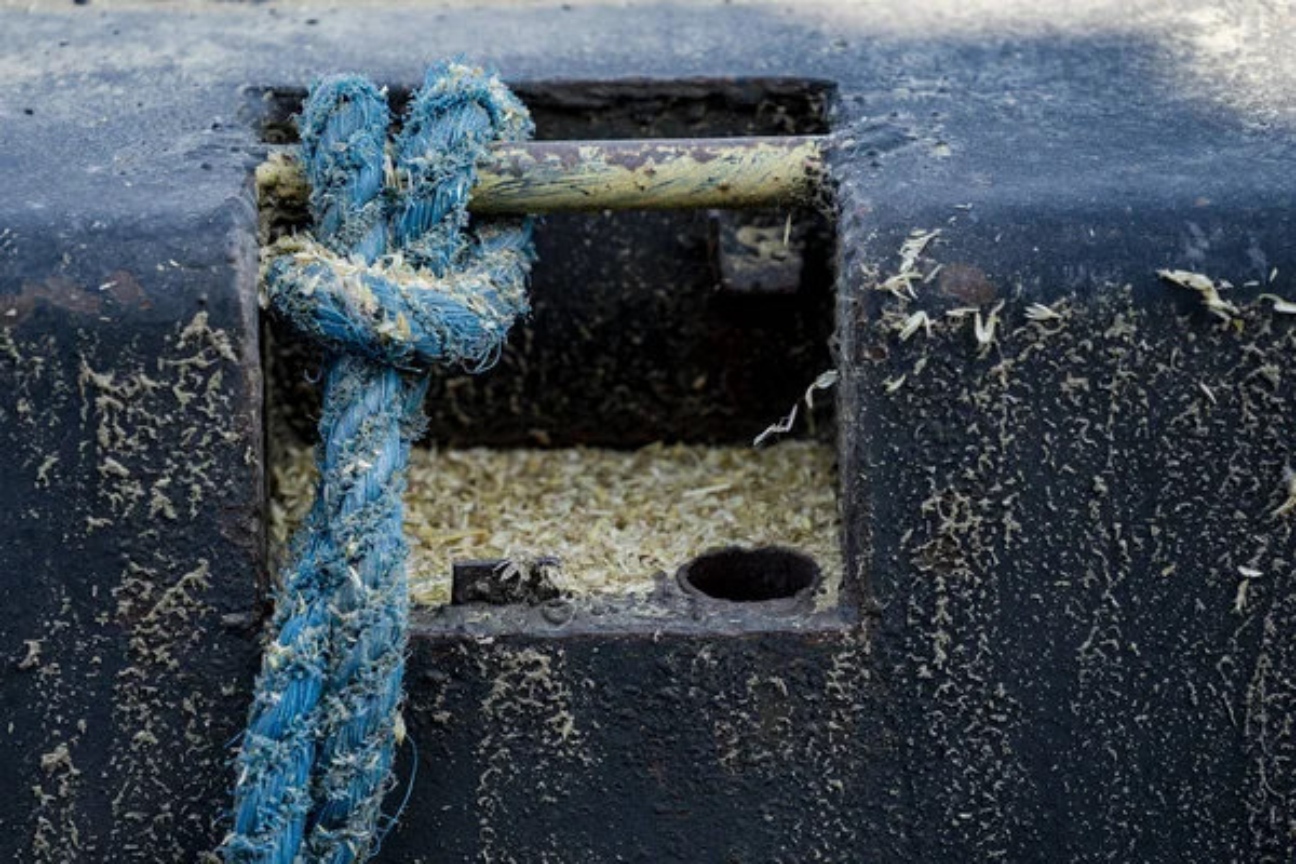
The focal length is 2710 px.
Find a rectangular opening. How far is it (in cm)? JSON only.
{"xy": [616, 387], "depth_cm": 154.5}
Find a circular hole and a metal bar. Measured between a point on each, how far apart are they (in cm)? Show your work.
Circular hole: at (750, 575), depth ≈ 137.5 cm
Metal bar: at (621, 176), depth ≈ 131.2 cm
Difference in the image plane ≈ 20.7 cm
Depth difference = 137.5 − 131.2 = 6.3 cm
Distance = √(difference in the image plane² + depth difference²) = √(20.7² + 6.3²) = 21.6 cm
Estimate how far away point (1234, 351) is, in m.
1.265
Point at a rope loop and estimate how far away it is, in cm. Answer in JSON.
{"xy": [405, 225], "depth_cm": 128.5}
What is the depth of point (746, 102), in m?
1.499
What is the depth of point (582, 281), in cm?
152.2
